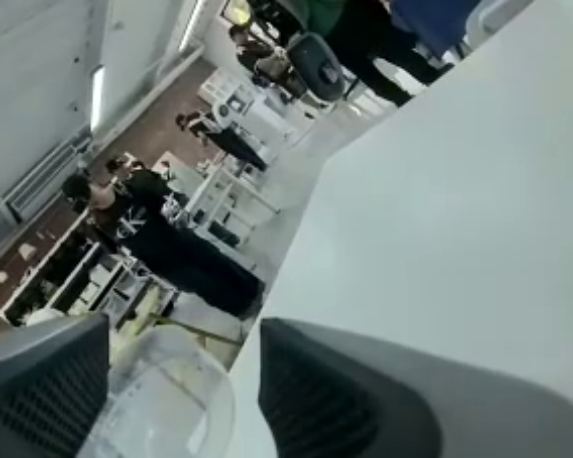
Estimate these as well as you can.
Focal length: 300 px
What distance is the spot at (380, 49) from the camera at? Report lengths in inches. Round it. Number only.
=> 63
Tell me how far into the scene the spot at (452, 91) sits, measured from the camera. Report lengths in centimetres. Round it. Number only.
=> 42
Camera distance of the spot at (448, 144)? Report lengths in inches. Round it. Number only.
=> 15
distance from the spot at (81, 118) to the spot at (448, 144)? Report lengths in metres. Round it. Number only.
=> 4.70
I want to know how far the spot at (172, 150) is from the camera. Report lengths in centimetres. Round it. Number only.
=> 419
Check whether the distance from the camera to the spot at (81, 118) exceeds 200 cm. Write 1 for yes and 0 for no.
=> 1
